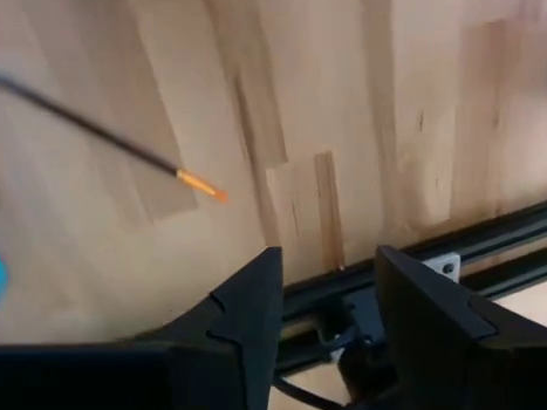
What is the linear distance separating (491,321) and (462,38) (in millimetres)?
211

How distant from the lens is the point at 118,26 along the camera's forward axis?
0.599 feet

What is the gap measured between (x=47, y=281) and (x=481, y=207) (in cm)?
30.6

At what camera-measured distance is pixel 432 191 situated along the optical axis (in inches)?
10.57

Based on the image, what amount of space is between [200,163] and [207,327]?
16.9 cm

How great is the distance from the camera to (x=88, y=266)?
0.789 feet

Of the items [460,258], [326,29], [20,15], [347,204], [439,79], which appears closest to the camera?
[20,15]

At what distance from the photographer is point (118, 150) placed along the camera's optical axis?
211mm

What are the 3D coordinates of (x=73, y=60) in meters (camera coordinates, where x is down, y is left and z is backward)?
(-0.069, 0.095, -0.186)

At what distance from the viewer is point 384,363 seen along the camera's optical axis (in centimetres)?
21.8

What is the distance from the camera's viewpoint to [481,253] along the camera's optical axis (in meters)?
0.283

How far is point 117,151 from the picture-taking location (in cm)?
21.0

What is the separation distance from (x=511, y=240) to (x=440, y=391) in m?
0.265

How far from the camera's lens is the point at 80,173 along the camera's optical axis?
212 millimetres

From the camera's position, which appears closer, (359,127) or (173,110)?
(173,110)

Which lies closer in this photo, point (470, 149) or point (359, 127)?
point (359, 127)

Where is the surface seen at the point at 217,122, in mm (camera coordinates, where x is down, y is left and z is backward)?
(-46, 31, -214)

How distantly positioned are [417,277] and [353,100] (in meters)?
0.162

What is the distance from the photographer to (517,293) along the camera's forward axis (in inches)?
13.36

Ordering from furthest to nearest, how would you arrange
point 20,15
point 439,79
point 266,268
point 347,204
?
point 347,204 → point 439,79 → point 20,15 → point 266,268

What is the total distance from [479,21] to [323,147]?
0.389ft

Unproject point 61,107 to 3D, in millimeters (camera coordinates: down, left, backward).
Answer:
(-48, 104, -195)
